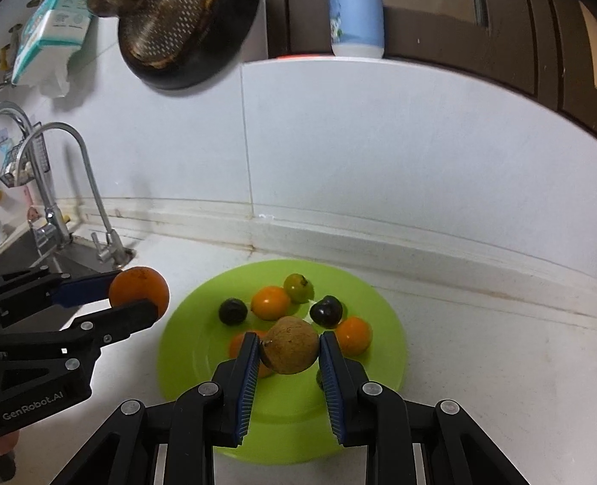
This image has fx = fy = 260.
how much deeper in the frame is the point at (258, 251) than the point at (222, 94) 0.085 metres
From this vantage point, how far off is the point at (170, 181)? 0.370 metres
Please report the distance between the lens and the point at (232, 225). 0.357 metres
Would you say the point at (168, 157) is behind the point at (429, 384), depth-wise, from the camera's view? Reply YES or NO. YES
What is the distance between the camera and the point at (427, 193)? 0.264 metres
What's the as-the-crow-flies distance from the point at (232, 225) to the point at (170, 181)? 0.132 metres
